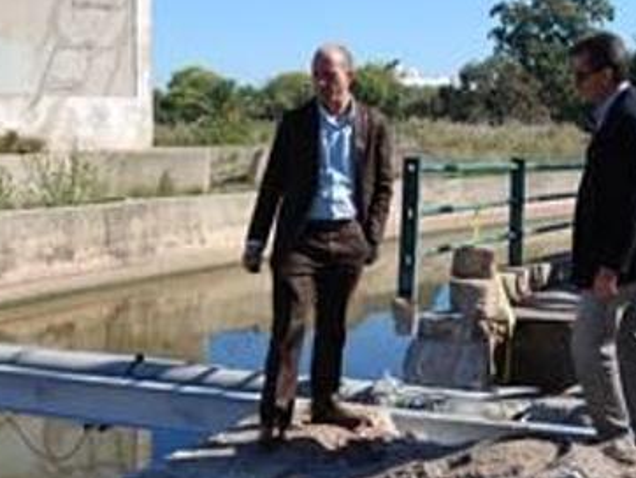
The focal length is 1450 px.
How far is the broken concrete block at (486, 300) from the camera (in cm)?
875.0
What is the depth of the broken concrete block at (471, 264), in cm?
886.7
